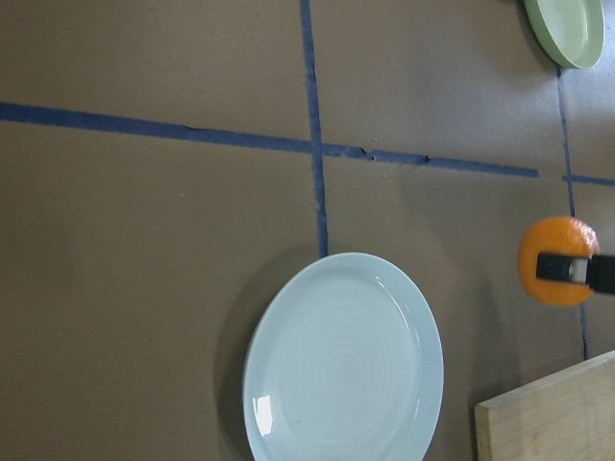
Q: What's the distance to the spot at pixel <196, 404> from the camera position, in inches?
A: ~11.2 inches
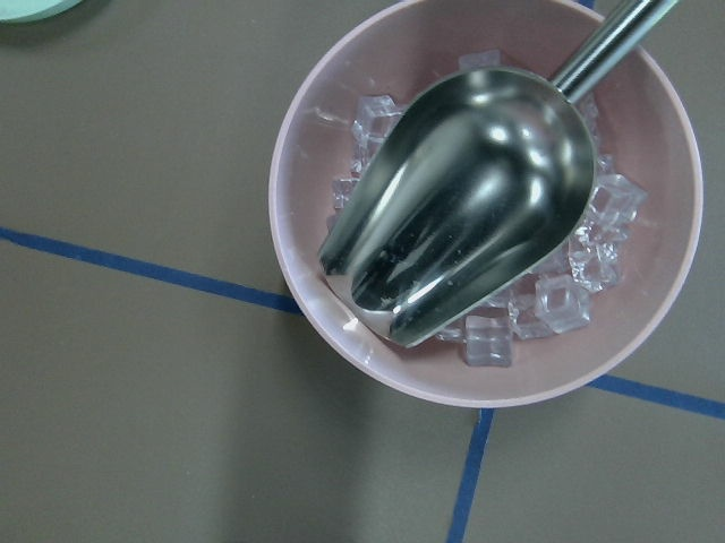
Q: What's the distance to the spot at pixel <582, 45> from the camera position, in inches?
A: ~9.7 inches
